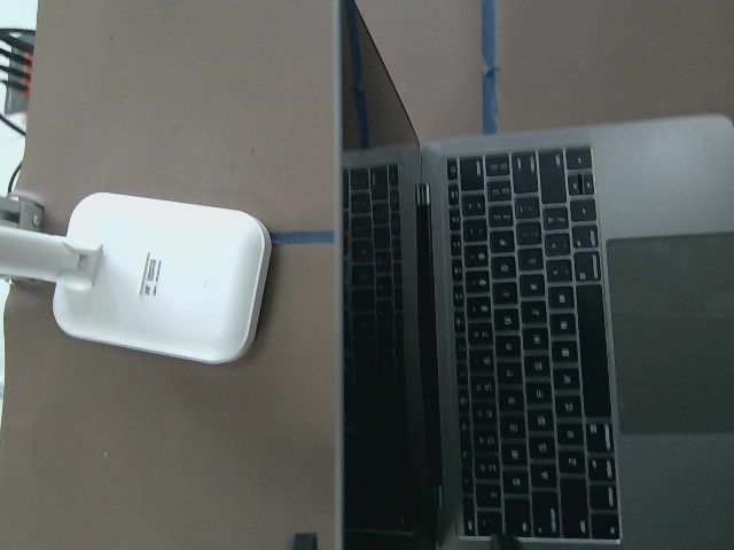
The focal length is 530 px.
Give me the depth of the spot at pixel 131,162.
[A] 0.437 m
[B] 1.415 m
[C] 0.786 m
[A] 0.437 m

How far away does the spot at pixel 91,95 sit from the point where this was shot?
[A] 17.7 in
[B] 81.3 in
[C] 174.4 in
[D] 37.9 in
[A] 17.7 in

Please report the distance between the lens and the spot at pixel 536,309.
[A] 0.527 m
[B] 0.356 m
[B] 0.356 m

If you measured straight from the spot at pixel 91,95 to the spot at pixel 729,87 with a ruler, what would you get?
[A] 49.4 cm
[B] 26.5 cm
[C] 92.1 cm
[A] 49.4 cm

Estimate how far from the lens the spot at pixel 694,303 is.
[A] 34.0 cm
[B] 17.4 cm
[A] 34.0 cm

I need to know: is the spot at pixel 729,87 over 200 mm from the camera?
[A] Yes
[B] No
[A] Yes

